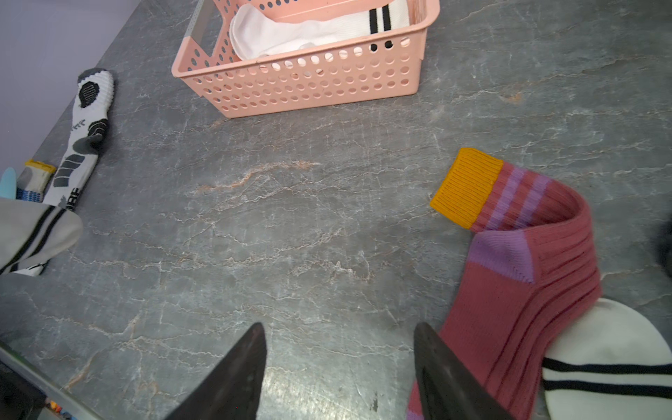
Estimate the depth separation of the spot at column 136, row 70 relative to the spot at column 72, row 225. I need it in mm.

120 millimetres

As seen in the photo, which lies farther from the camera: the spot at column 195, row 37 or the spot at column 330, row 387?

The spot at column 195, row 37

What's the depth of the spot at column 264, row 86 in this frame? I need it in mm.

280 millimetres

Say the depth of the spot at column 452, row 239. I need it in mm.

219 millimetres

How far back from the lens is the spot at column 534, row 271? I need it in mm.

180 millimetres

